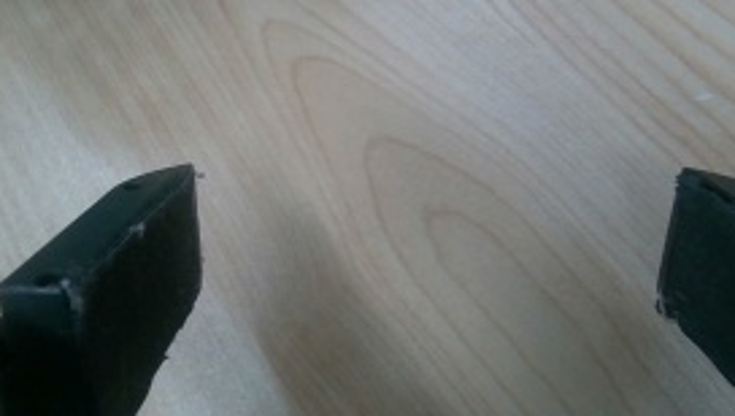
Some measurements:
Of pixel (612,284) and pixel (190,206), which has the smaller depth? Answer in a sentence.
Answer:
Pixel (190,206) is closer.
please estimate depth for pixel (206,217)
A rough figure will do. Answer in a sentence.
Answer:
Its depth is about 13cm.
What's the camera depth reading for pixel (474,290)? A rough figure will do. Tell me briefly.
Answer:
Close to 12cm.
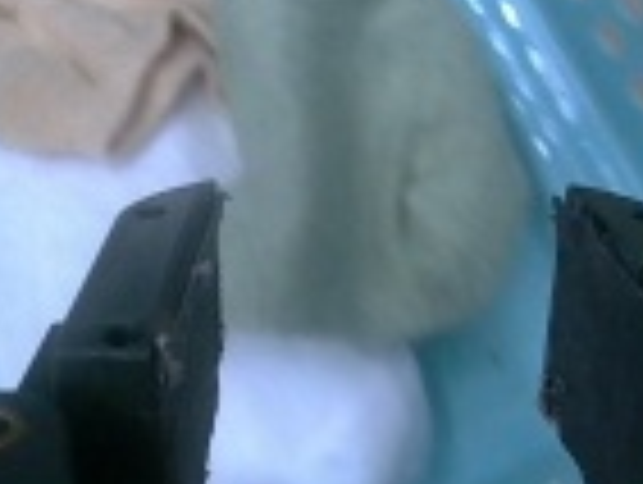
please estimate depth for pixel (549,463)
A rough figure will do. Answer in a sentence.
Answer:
Its depth is about 21cm.
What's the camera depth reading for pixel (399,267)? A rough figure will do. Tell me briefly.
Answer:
Close to 19cm.
